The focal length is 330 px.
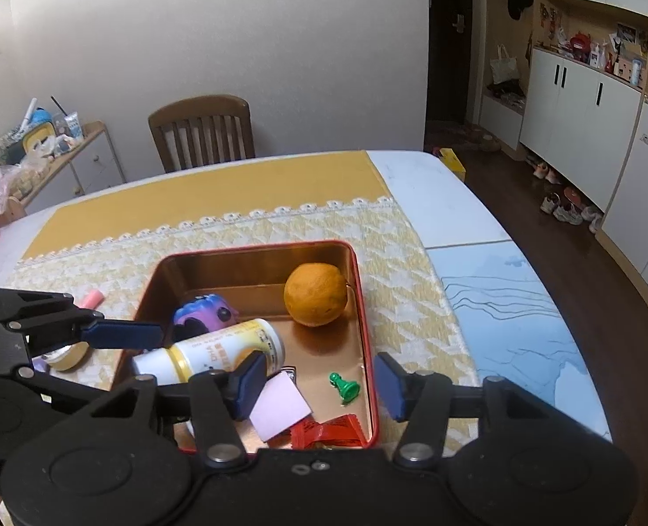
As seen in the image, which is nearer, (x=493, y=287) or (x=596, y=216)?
(x=493, y=287)

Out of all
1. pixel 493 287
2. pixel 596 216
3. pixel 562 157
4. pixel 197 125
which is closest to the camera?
pixel 493 287

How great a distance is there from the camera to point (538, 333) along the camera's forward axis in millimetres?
269

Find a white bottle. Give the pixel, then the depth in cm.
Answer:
(223, 347), 20.6 cm

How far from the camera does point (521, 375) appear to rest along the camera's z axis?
9.41 inches

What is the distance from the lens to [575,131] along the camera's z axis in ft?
4.849

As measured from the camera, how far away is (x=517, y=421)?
0.058 metres

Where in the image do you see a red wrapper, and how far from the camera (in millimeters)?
[328,430], 193 millimeters

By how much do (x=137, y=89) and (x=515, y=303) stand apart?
52.42 inches

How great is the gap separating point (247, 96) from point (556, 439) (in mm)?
1270

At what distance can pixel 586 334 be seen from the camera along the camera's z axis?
40.99 inches

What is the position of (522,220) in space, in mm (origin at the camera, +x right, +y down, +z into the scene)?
(1151, -263, 1640)

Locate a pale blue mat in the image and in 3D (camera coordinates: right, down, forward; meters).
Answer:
(503, 312), at (0.182, 0.048, 0.291)

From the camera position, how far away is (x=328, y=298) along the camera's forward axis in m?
0.256

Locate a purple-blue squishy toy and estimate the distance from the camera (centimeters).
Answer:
[201, 314], 23.7 centimeters

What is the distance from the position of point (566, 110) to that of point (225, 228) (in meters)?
2.230

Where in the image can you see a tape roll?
(67, 356)

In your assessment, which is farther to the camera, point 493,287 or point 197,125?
point 197,125

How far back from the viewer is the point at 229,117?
1.031 metres

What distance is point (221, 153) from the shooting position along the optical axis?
3.746 feet

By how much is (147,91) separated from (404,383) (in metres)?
1.325

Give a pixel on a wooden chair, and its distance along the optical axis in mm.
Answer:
[201,130], 1095 mm

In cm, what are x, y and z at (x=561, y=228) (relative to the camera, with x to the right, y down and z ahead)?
(142.1, -22.9, 157.5)
